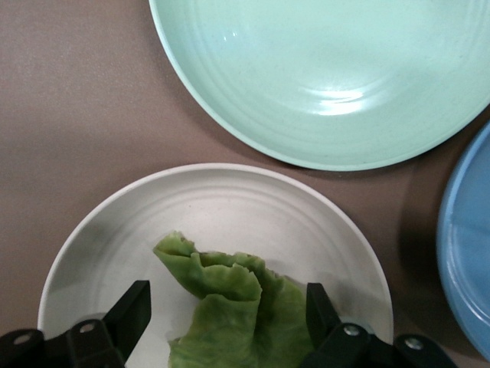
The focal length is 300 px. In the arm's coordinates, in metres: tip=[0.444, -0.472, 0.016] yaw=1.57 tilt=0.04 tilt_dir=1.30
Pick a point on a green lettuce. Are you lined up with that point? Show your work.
Green lettuce: at (249, 318)
Where the gripper would land: (228, 299)
Error right in the image ≈ 0.011 m
Error up in the image ≈ -0.011 m
Image right, in the arm's axes = (cos(yaw), sin(yaw)) = (cos(1.57), sin(1.57)) = (0.001, 1.000)
Image up, in the arm's axes = (-sin(yaw), cos(yaw)) = (-1.000, 0.001)
Move = error right × image right + error up × image up = 0.011 × (0.001, 1.000) + (-0.011) × (-1.000, 0.001) = (0.011, 0.011) m
Goal = tip + move = (0.444, -0.472) + (0.011, 0.011) = (0.455, -0.461) m
Distance to move = √(0.011² + 0.011²) = 0.016 m
Lined up (within 0.02 m)? 0.016 < 0.02, so yes
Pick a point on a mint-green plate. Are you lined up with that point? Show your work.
Mint-green plate: at (329, 84)
Where the gripper would land: (228, 299)
Error right in the image ≈ 0.059 m
Error up in the image ≈ 0.117 m
Image right, in the arm's axes = (cos(yaw), sin(yaw)) = (cos(1.57), sin(1.57)) = (0.001, 1.000)
Image up, in the arm's axes = (-sin(yaw), cos(yaw)) = (-1.000, 0.001)
Move = error right × image right + error up × image up = 0.059 × (0.001, 1.000) + 0.117 × (-1.000, 0.001) = (-0.117, 0.059) m
Goal = tip + move = (0.444, -0.472) + (-0.117, 0.059) = (0.327, -0.413) m
Distance to move = √((-0.117)² + 0.059²) = 0.131 m
Lined up (within 0.02 m)? 0.131 ≥ 0.02, so no
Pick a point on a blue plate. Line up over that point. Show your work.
Blue plate: at (463, 237)
Where the gripper would land: (228, 299)
Error right in the image ≈ 0.133 m
Error up in the image ≈ 0.031 m
Image right, in the arm's axes = (cos(yaw), sin(yaw)) = (cos(1.57), sin(1.57)) = (0.001, 1.000)
Image up, in the arm's axes = (-sin(yaw), cos(yaw)) = (-1.000, 0.001)
Move = error right × image right + error up × image up = 0.133 × (0.001, 1.000) + 0.031 × (-1.000, 0.001) = (-0.031, 0.133) m
Goal = tip + move = (0.444, -0.472) + (-0.031, 0.133) = (0.413, -0.339) m
Distance to move = √((-0.031)² + 0.133²) = 0.137 m
Lined up to begin with (within 0.02 m)? 0.137 ≥ 0.02, so no
